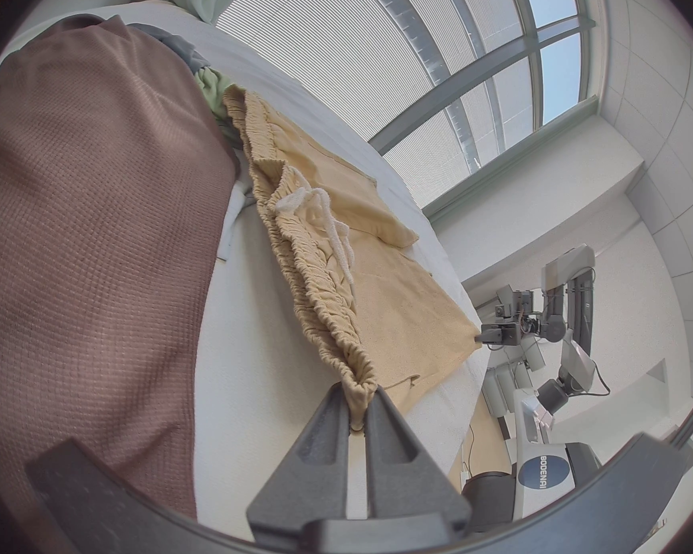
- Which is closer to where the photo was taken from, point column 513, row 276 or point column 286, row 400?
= point column 286, row 400
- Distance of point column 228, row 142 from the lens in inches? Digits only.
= 7.2
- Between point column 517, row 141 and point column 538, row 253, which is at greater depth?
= point column 538, row 253
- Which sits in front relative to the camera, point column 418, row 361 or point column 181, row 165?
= point column 181, row 165
